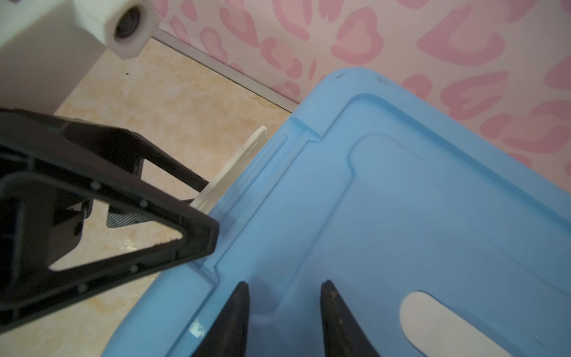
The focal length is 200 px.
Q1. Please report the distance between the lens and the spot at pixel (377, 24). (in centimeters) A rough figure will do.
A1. 22 centimeters

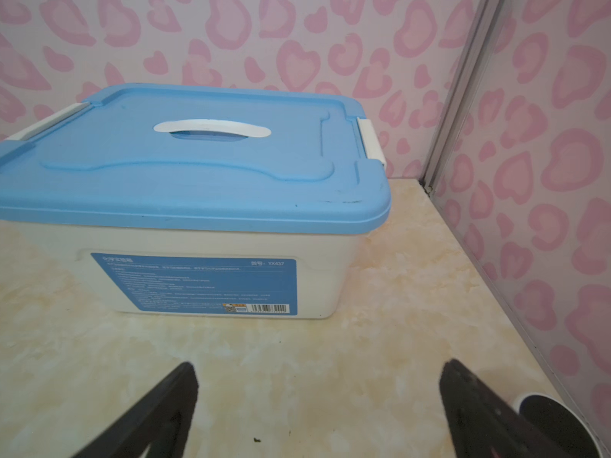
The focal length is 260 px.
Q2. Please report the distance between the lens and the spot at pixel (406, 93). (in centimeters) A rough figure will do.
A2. 47 centimeters

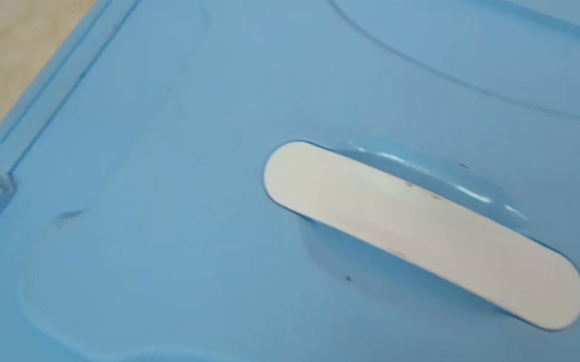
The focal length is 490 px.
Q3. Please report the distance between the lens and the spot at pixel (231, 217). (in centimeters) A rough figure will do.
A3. 18 centimeters

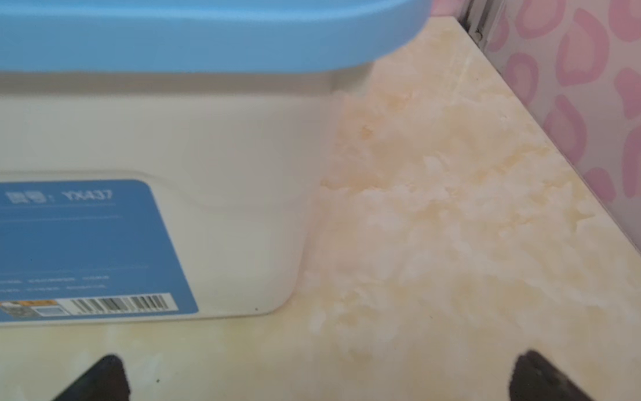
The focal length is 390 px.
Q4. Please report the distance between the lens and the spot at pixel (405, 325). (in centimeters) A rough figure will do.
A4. 22 centimeters

